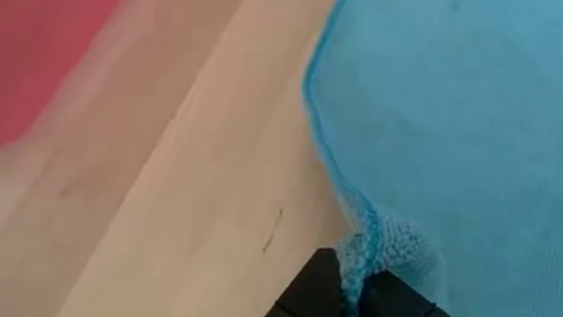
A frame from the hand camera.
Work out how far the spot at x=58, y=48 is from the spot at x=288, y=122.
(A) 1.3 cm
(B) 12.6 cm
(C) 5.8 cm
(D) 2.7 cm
(B)
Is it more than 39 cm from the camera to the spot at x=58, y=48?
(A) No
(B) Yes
(A)
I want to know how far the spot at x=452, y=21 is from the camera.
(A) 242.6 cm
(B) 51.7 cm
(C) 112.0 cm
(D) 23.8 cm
(D)
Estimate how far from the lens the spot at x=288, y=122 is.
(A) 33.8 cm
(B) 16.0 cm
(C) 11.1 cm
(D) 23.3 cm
(D)
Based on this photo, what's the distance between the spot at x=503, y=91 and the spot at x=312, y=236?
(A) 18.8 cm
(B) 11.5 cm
(B)
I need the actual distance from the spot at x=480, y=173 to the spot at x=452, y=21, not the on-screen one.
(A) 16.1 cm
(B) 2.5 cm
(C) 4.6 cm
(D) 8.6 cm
(D)
